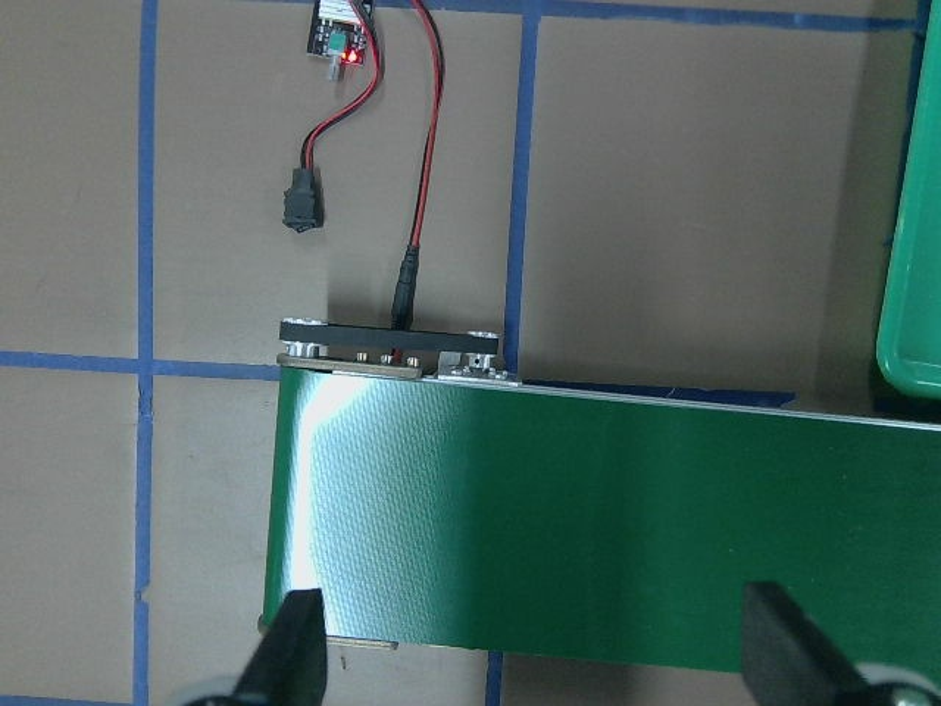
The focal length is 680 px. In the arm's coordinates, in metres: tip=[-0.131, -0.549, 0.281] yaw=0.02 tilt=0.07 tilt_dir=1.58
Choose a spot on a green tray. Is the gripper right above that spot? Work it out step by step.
Green tray: pixel (909, 327)
Spot straight below the gripper: (500, 445)
Offset right in the picture ≈ 0.263 m
Offset up in the picture ≈ 0.058 m
Picture right, in the arm's axes = (cos(yaw), sin(yaw)) = (cos(0.02), sin(0.02)) = (1.000, 0.020)
Picture up, in the arm's axes = (-sin(yaw), cos(yaw)) = (-0.020, 1.000)
Move = offset right × picture right + offset up × picture up = 0.263 × (1.000, 0.020) + 0.058 × (-0.020, 1.000) = (0.262, 0.063) m
Target = tip + move = (-0.131, -0.549) + (0.262, 0.063) = (0.131, -0.486) m
Distance to move = √(0.262² + 0.063²) = 0.269 m
Lined up (within 0.02 m)? 0.269 ≥ 0.02, so no
